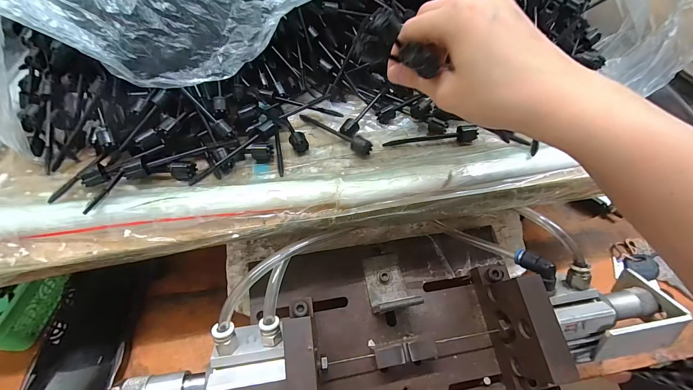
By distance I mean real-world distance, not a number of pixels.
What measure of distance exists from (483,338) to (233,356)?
0.700ft

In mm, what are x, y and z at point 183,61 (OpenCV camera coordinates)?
(-131, -108, 248)

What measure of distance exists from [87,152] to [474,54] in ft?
1.073

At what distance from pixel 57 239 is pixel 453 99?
11.20 inches

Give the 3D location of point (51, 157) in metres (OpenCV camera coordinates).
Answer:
(-0.243, -0.031, 0.253)

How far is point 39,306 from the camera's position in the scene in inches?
11.76

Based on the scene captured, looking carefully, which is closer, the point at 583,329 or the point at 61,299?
the point at 583,329

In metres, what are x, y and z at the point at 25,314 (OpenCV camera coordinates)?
(-0.295, 0.109, 0.282)

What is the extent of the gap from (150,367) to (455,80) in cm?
35.3

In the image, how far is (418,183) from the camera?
0.239 metres

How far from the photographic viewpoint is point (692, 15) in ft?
0.751

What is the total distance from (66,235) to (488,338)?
34.6cm

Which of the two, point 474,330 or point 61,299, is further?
point 61,299

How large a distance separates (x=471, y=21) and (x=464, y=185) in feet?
0.387

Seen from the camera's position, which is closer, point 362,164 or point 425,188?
point 425,188

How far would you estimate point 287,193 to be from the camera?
0.228 m

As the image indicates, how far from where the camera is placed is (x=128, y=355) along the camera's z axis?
29.2cm

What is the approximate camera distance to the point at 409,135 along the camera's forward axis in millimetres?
298

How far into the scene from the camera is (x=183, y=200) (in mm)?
225

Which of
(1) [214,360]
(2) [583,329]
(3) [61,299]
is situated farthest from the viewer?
(3) [61,299]

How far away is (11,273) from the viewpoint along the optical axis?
210mm

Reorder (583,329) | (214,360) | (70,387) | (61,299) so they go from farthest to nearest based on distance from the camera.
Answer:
(61,299)
(70,387)
(583,329)
(214,360)

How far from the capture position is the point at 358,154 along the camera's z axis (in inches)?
11.02
